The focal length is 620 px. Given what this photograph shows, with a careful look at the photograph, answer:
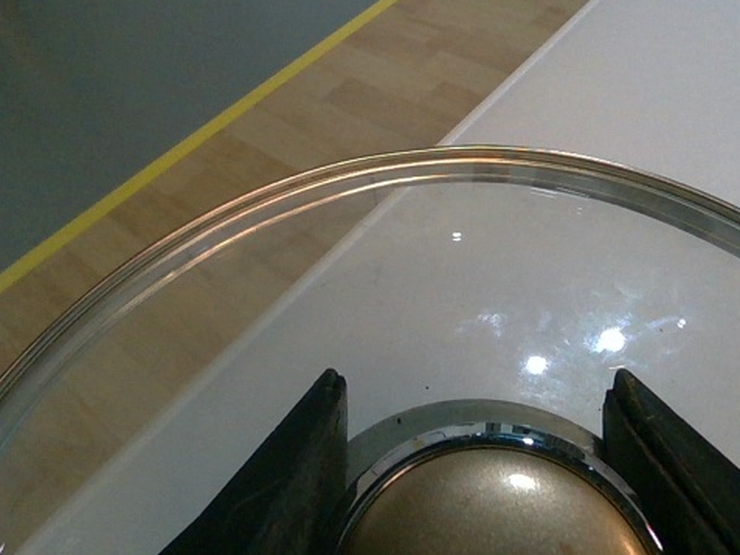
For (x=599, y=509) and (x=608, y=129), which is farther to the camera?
(x=608, y=129)

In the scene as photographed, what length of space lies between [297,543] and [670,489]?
1.76 inches

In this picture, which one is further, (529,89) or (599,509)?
(529,89)

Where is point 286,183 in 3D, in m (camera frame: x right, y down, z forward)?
(-0.023, -0.026, 0.173)

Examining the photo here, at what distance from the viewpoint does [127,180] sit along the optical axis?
1.647 m

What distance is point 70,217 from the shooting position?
5.008 ft

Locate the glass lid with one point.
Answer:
[435, 236]

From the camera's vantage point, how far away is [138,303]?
165 mm

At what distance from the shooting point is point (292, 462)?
74mm

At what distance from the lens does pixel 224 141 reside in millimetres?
1747

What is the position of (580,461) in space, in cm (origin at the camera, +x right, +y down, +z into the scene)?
(2.7, 2.4, 7.9)

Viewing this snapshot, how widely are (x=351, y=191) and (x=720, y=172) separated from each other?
30.5 centimetres

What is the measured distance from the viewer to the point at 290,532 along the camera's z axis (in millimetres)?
69

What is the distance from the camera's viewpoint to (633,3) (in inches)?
19.94

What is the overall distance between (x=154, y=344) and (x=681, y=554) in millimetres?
153

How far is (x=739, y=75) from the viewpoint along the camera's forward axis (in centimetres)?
43.1

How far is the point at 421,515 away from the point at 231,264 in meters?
0.111

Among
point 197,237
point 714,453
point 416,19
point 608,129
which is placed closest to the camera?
point 714,453
